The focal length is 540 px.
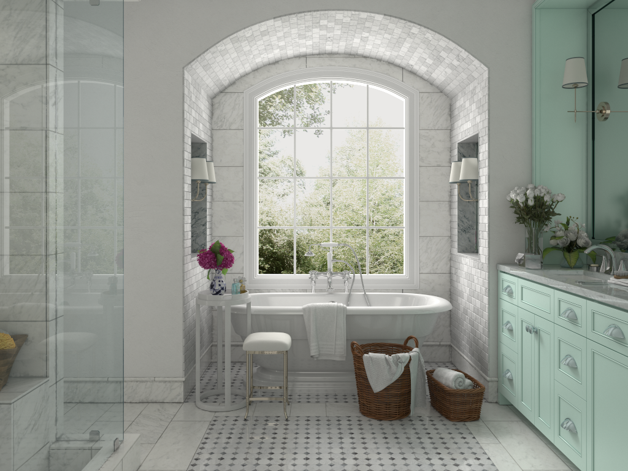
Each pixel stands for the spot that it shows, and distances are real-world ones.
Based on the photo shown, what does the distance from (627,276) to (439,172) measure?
2.65 meters

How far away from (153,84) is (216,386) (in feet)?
8.80

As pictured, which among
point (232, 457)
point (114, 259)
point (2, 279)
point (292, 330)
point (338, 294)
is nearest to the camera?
point (2, 279)

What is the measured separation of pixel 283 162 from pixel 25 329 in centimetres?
876

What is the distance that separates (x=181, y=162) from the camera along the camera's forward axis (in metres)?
4.46

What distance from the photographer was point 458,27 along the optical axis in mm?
4456

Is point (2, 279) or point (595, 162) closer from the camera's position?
point (2, 279)

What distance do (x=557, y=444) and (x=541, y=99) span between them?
8.52 feet

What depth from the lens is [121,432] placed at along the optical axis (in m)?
3.21

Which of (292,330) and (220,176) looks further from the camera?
(220,176)

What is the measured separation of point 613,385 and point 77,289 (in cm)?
270

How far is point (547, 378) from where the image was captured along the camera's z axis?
3515 mm

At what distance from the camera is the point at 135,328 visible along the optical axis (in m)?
4.46

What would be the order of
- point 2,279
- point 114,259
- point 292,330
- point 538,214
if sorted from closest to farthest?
point 2,279, point 114,259, point 538,214, point 292,330

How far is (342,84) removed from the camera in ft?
35.3

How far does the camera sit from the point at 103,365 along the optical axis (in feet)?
9.68

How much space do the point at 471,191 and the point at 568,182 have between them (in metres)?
1.10

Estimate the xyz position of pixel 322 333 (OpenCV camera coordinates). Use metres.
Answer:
(0.07, 1.00, 4.52)

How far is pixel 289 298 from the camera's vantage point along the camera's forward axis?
5376 mm

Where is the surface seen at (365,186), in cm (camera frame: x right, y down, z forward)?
(101, -51, 1077)

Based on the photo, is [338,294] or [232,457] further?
[338,294]

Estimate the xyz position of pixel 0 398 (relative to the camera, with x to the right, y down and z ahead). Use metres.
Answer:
(-1.14, 0.68, 1.98)

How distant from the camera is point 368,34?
195 inches
